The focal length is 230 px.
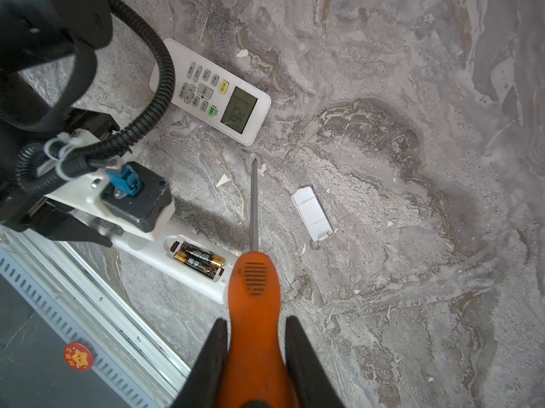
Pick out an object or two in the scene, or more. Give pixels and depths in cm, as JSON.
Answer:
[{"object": "orange-handled screwdriver", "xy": [254, 293], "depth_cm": 8.3}, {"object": "small white cover", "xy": [312, 214], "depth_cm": 27.0}, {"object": "lit display", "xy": [239, 110], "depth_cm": 23.9}]

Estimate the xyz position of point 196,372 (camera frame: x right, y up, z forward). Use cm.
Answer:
(-2.2, -4.6, 6.5)

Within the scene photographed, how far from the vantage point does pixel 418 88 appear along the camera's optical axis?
241 millimetres

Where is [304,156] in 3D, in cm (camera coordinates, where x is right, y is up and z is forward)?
(3.4, 5.1, 26.0)

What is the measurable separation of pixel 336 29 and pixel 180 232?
0.839ft

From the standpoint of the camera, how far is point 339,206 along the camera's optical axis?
0.269 meters

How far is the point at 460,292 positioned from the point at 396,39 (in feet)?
0.874

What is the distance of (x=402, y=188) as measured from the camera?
261mm

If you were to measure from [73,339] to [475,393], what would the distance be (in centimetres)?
55.9

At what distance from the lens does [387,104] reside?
24.5 centimetres

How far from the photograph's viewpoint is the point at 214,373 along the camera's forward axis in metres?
0.065

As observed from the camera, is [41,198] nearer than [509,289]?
Yes

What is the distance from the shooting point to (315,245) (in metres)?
0.280

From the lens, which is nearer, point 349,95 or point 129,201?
point 129,201

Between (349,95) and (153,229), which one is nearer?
(153,229)

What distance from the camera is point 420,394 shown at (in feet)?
1.019

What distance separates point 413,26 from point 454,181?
151mm

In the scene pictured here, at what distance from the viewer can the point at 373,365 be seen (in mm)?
307
